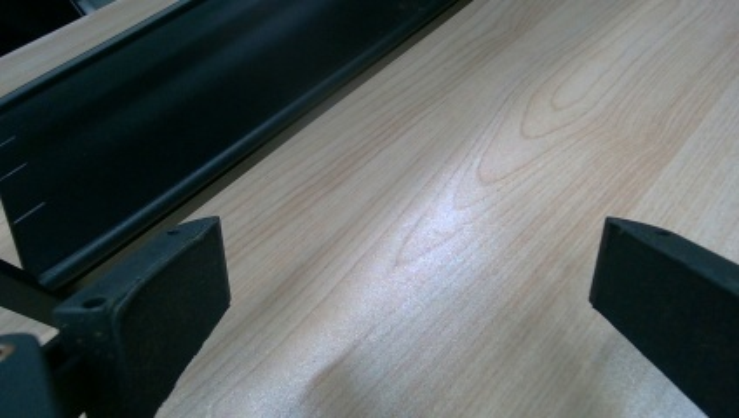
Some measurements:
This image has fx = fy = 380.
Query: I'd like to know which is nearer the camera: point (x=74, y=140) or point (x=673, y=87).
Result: point (x=673, y=87)
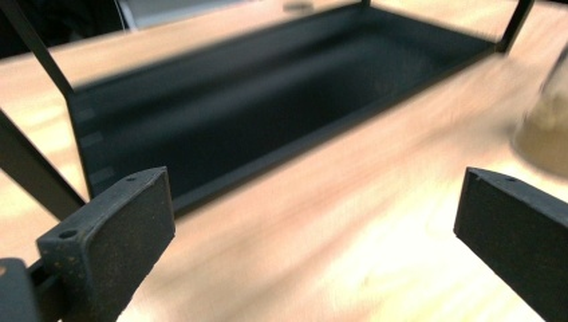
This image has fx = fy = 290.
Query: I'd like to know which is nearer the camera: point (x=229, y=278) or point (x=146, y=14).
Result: point (x=229, y=278)
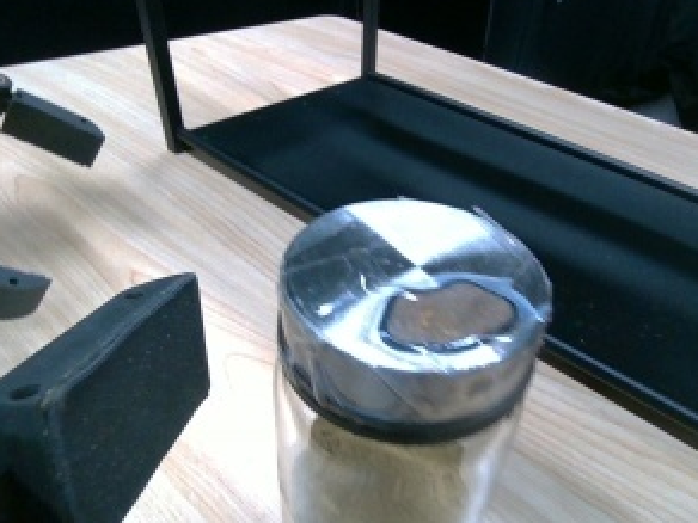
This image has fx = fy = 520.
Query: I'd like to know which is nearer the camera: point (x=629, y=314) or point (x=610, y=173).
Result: point (x=629, y=314)
